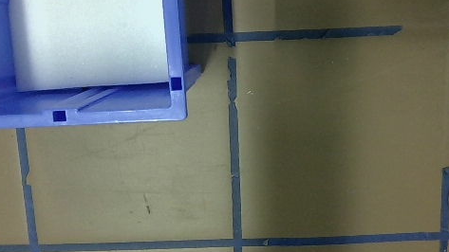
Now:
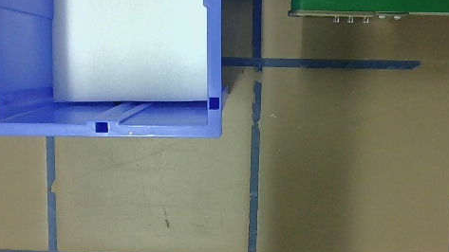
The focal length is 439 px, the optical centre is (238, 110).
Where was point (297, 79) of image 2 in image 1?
[273, 52]
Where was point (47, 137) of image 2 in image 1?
[17, 129]
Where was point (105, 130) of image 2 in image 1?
[64, 119]
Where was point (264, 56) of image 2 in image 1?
[236, 30]
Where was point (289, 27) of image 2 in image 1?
out of view
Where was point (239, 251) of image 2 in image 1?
[224, 233]
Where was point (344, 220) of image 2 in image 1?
[330, 196]
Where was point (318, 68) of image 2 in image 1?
[294, 40]
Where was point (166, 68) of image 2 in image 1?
[132, 49]
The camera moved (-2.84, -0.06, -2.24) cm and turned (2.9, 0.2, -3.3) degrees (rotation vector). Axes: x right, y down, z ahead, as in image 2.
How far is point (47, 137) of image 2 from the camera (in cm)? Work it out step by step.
Same point in image 1: (17, 129)
Lens distortion: small
Without the rotation = (17, 129) rotated by (-2.9, -0.2, 3.3) degrees = (13, 138)
Disparity in x = 13 - 47 = -34 px
Pixels from centre = 13 - 238 = -225 px
Depth = (focal length · move right - pixels from centre · move ahead) / disparity = (439 · (-2.84) - (-225) · (-2.24)) / (-34) = (-1246.76 - 504) / (-34) = -1750.76 / (-34) = 51.5 cm
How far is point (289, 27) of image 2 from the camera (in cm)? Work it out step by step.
Same point in image 1: out of view, so can't triangulate
Estimated depth ≈ 48.8 cm
